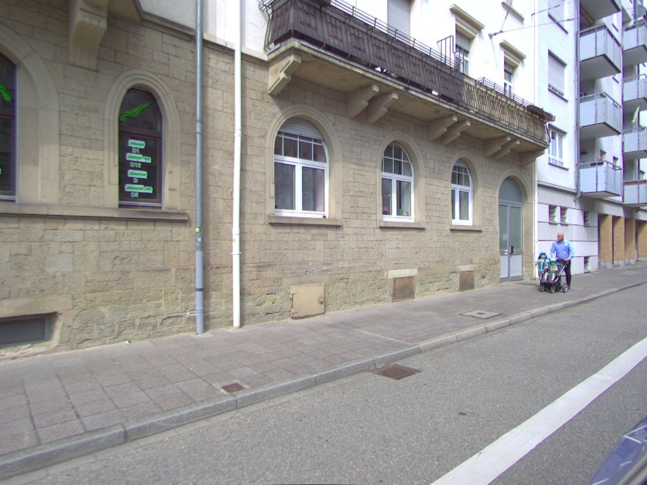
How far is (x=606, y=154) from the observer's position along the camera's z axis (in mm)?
17307

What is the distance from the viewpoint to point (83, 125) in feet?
17.1

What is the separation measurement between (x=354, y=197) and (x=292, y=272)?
2224 mm

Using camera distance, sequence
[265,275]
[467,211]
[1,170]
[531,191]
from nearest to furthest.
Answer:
1. [1,170]
2. [265,275]
3. [467,211]
4. [531,191]

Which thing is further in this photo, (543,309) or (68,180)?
(543,309)

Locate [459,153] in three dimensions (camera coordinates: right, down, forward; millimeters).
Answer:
(3862, -2428, 11425)

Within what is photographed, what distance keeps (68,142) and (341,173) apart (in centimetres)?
489

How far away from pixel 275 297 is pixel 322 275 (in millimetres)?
1151

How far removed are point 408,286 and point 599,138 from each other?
1616 cm

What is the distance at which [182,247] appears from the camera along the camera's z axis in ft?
20.1

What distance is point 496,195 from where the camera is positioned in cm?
1281

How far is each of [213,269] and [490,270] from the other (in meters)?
9.26

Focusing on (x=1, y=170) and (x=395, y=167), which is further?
(x=395, y=167)

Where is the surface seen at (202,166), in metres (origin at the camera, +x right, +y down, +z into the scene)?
(-1.87, -1.13, 6.13)

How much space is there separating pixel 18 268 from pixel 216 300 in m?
2.63

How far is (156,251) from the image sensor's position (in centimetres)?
586

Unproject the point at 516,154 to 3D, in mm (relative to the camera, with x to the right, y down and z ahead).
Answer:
(6550, -2871, 13757)

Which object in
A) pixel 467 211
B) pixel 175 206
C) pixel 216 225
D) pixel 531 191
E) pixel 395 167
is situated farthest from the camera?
pixel 531 191

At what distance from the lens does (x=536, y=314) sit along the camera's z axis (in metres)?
8.55

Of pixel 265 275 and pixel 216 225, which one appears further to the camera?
pixel 265 275

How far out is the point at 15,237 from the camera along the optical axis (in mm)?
4748

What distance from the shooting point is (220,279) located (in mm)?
6496

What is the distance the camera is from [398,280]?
9537 mm
